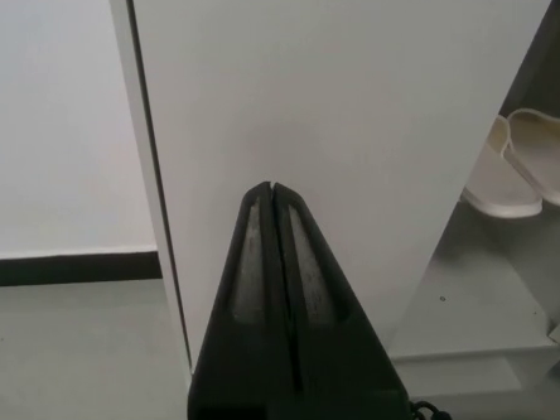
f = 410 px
Is the gap between the camera and the surface at [307, 168] smaller than 7.1 inches? True or false?
Answer: False
i need the depth for the surface at [128, 168]
Reply in plain English.
Answer: The surface at [128, 168] has a depth from the camera of 22.8 inches.
What distance separates the surface at [426, 274] from the camera? Reply in plain English.
Answer: Looking through the camera, the surface at [426, 274] is about 24.1 inches away.
Please determine how far apart the surface at [307, 168] and the surface at [6, 116] are. Reply in plain English.
Answer: The direct distance between the surface at [307, 168] and the surface at [6, 116] works out to 17.3 inches.
What distance separates the surface at [553, 322] from the camera? Reply in plain English.
Answer: Along the camera's viewing axis, the surface at [553, 322] is 22.2 inches out.
From where the camera sits, does the surface at [162, 183] lie nearer than the surface at [6, 116]? True or false?
Answer: True
